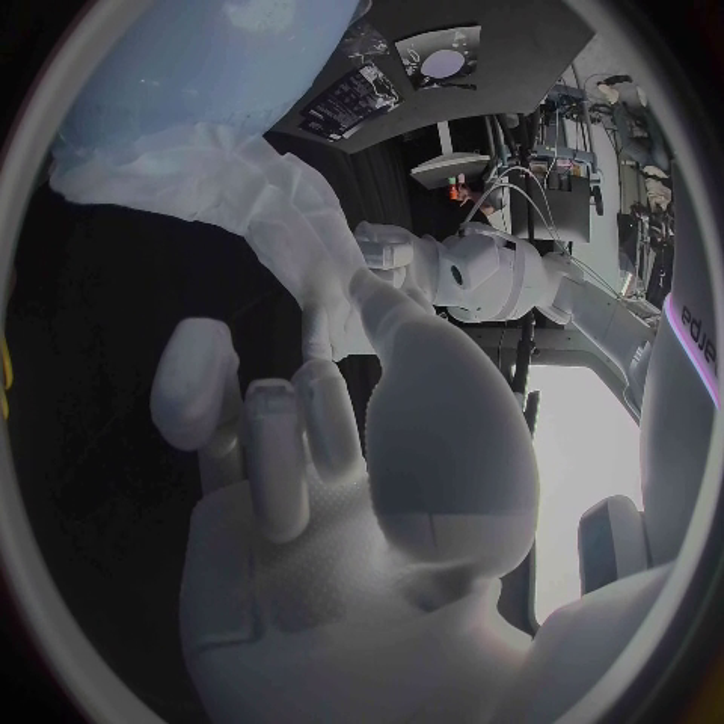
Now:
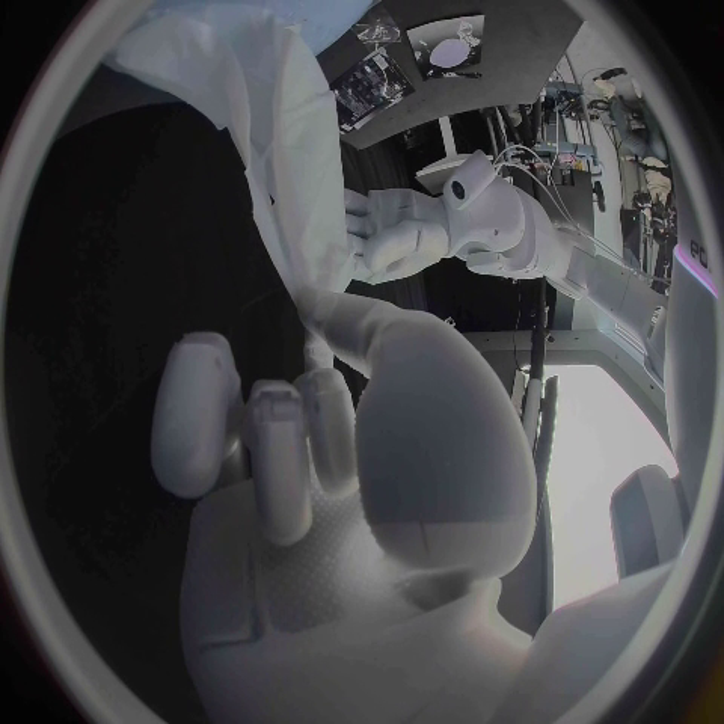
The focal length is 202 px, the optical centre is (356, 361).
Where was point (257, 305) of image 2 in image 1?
[248, 313]
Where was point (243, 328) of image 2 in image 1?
[235, 336]
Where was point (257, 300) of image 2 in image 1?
[248, 308]
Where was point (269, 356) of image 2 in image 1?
[260, 362]
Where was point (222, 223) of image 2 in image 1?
[212, 234]
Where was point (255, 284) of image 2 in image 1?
[246, 292]
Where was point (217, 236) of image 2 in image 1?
[208, 246]
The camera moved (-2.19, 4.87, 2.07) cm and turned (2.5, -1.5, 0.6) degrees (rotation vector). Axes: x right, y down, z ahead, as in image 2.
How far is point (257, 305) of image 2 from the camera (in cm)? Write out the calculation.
Match in image 1: (248, 313)
Lens distortion: too large to triangulate
Depth ≈ 60.7 cm
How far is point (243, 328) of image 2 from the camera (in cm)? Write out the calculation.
Match in image 1: (235, 336)
Lens distortion: too large to triangulate
Depth ≈ 56.9 cm
